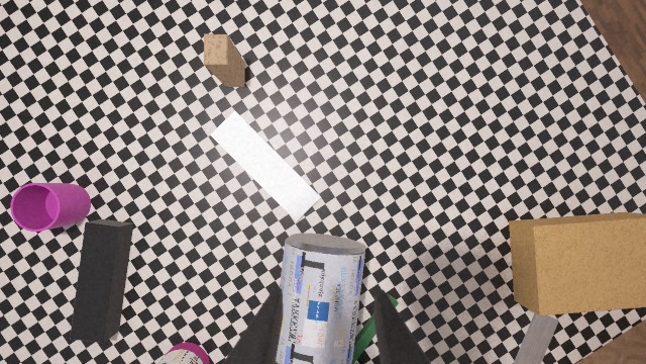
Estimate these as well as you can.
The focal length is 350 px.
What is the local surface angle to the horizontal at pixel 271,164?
roughly 0 deg
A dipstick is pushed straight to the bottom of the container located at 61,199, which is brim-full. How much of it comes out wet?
roughly 36 millimeters
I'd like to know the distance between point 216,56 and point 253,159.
roughly 105 millimeters
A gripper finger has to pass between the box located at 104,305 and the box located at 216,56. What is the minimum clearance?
roughly 166 millimeters
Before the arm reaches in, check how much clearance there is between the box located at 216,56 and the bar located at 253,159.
roughly 25 millimeters
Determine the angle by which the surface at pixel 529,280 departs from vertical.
roughly 0 deg
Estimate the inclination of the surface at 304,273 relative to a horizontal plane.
roughly 26 deg
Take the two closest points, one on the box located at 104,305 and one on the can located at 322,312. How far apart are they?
roughly 157 millimeters
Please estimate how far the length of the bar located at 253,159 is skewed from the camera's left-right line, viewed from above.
roughly 45 deg
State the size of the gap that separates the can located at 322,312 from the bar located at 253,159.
roughly 15 millimeters
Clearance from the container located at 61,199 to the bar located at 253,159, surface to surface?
roughly 136 millimeters
